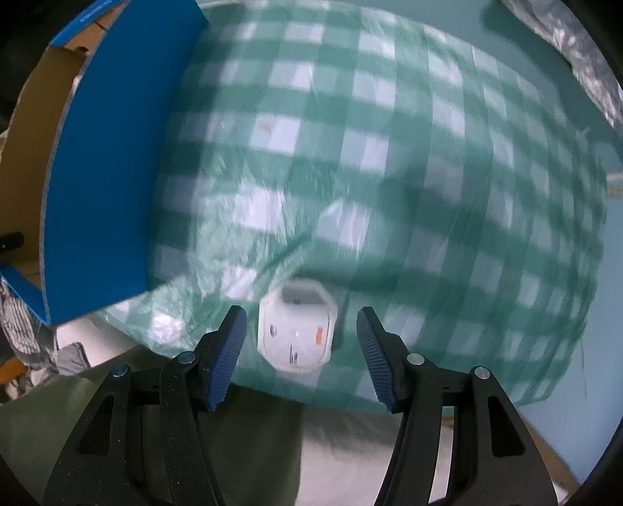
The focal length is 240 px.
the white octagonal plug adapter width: 2.1 inches
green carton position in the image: not visible
